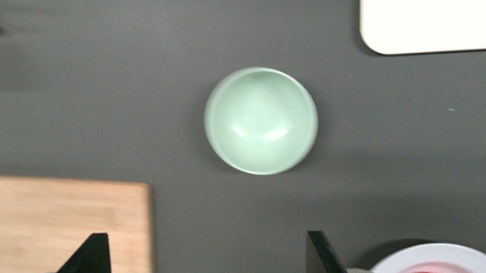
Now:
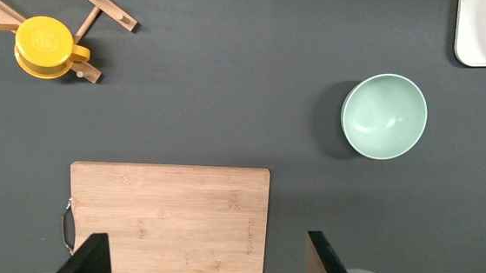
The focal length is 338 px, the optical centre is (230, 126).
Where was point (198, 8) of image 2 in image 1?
[56, 5]
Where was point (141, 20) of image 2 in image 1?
[1, 23]
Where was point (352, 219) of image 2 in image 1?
[252, 243]
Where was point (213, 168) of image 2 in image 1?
[85, 182]
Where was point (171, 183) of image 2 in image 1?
[43, 199]
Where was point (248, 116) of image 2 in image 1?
[120, 124]
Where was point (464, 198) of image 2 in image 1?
[395, 221]
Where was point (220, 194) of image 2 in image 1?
[94, 211]
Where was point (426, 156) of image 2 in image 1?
[339, 168]
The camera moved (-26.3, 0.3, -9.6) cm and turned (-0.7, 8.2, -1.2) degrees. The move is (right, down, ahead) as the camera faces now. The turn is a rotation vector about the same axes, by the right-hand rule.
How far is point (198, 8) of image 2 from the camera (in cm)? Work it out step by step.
Same point in image 1: (56, 5)
Lens distortion: small
Corrected for the turn = (56, 5) rotated by (0.7, -8.2, 1.2) degrees = (-9, -15)
Parallax in x = -9 - 198 = -207 px
Pixels from centre = -9 - 230 = -239 px
Depth = (focal length * move right - pixels from centre * move ahead) / parallax = (338 * (-26.3) - (-239) * (-9.6)) / (-207) = (-8889.4 - 2294.4) / (-207) = -11183.8 / (-207) = 54.0 cm
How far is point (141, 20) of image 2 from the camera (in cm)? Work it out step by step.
Same point in image 1: (1, 23)
Lens distortion: small
Corrected for the turn = (1, 23) rotated by (0.7, -8.2, 1.2) degrees = (-76, 0)
Parallax in x = -76 - 141 = -217 px
Pixels from centre = -76 - 230 = -306 px
Depth = (focal length * move right - pixels from centre * move ahead) / parallax = (338 * (-26.3) - (-306) * (-9.6)) / (-217) = (-8889.4 - 2937.6) / (-217) = -11827 / (-217) = 54.5 cm
